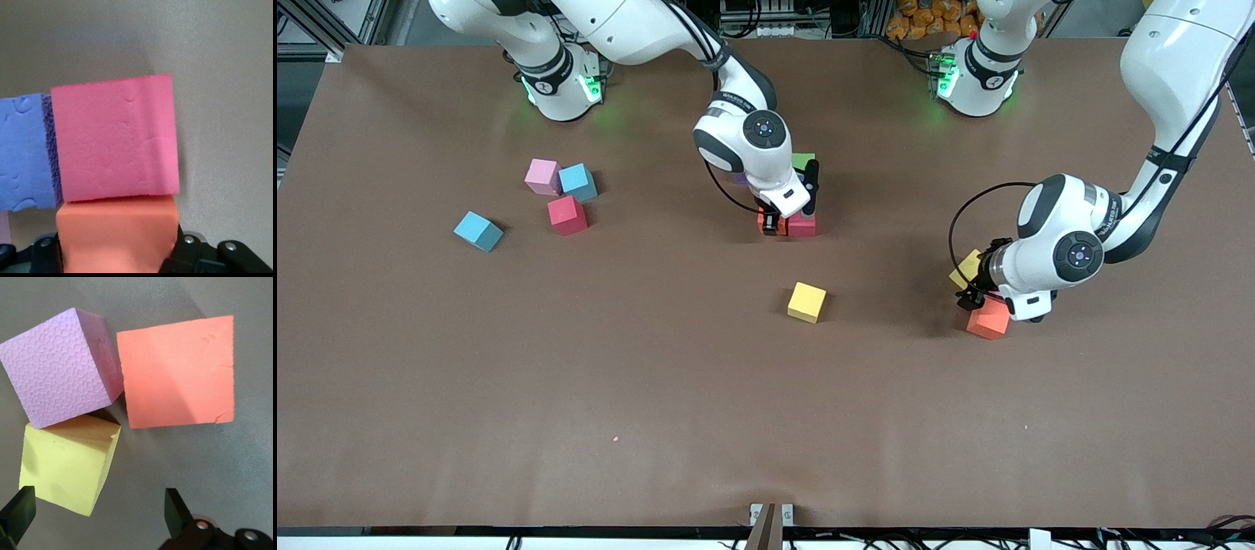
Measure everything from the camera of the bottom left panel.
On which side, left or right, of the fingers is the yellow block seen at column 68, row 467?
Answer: left
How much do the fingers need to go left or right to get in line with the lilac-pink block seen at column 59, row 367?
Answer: 2.4 centimeters to the left
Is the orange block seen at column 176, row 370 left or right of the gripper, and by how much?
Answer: 4.6 centimeters to the right
